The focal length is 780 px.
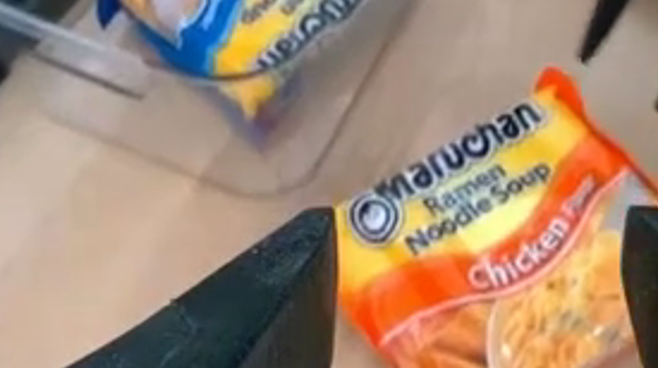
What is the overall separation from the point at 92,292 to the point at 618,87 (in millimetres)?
249

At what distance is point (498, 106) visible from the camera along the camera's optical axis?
0.353 metres

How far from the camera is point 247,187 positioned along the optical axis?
0.342 meters

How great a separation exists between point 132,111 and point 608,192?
213 millimetres

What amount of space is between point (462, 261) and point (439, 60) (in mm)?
120

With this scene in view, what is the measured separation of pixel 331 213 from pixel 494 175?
20.5 cm

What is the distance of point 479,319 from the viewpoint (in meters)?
0.275

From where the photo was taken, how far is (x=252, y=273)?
0.084 m

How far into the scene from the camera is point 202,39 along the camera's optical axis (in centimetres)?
34.2

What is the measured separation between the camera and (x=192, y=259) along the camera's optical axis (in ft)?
1.077

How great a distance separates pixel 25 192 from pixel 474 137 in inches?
7.61

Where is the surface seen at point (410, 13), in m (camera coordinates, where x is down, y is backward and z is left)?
(-0.086, -0.382, -0.041)

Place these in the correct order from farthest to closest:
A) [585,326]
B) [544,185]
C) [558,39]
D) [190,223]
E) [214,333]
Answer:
1. [558,39]
2. [190,223]
3. [544,185]
4. [585,326]
5. [214,333]

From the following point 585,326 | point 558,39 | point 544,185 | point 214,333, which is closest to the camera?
point 214,333

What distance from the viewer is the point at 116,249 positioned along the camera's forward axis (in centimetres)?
33.3

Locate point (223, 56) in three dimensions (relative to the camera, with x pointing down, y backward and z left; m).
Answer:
(-0.055, -0.337, 0.044)

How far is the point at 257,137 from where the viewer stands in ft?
1.148

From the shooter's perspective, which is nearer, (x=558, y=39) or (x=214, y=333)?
(x=214, y=333)

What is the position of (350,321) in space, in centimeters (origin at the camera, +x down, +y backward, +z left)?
(5.3, -31.0, -0.9)

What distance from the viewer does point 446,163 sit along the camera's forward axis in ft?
1.002

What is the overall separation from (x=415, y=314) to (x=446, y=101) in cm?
11.7

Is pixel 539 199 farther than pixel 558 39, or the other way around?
pixel 558 39
